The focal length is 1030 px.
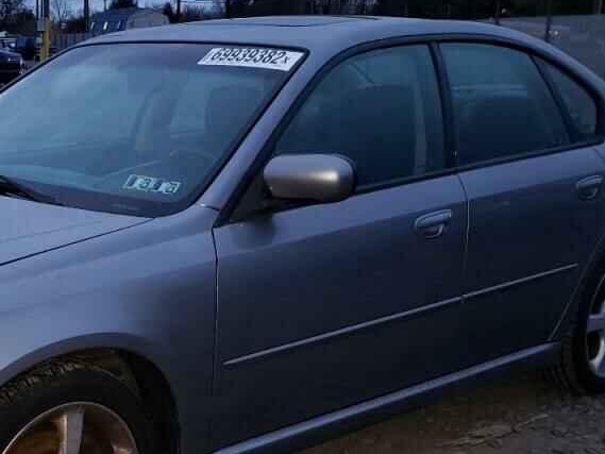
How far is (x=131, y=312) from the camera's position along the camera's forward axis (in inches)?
110

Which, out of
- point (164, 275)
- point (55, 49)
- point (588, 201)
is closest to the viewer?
point (164, 275)

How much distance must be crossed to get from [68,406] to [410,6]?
4357 cm

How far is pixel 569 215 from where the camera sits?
4298 millimetres

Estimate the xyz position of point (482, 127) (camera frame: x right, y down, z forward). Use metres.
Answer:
(0.67, -0.37, 4.09)

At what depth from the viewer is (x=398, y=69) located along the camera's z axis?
3.86 metres

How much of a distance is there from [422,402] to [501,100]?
1253mm

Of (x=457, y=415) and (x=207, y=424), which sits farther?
(x=457, y=415)

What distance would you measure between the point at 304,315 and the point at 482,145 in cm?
118

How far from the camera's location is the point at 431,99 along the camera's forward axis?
12.9ft

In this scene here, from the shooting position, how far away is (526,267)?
4121mm

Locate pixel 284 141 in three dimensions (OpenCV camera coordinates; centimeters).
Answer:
(-6, -27, 333)

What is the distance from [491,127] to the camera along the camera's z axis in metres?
4.14

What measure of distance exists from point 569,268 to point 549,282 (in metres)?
0.14

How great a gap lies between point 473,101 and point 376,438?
4.53 feet

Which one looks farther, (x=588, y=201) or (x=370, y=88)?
(x=588, y=201)

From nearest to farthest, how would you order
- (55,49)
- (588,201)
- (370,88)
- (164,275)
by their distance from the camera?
(164,275), (370,88), (588,201), (55,49)

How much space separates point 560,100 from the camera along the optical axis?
14.9 feet

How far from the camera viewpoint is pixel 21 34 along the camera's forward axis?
73.4 meters

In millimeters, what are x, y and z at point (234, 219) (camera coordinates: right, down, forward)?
(-205, -22, 3111)

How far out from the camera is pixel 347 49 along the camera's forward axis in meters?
3.66

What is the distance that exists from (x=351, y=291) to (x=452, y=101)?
967 mm
